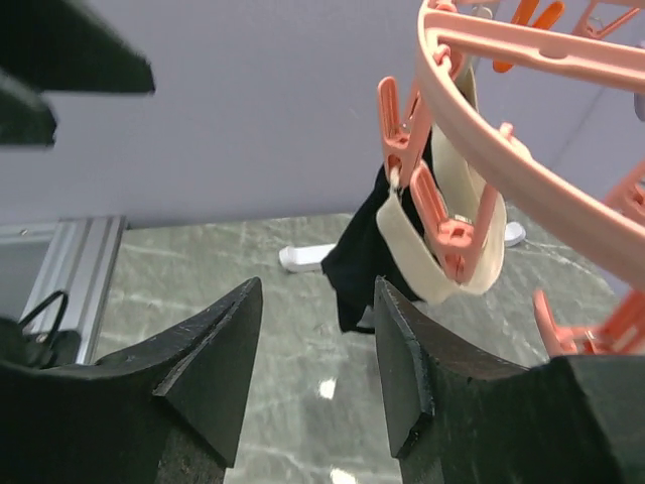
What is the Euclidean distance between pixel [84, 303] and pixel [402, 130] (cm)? roughly 48.6 cm
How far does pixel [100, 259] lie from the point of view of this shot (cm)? roughly 55.7 cm
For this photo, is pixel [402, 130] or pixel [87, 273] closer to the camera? pixel [402, 130]
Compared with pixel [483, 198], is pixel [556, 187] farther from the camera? no
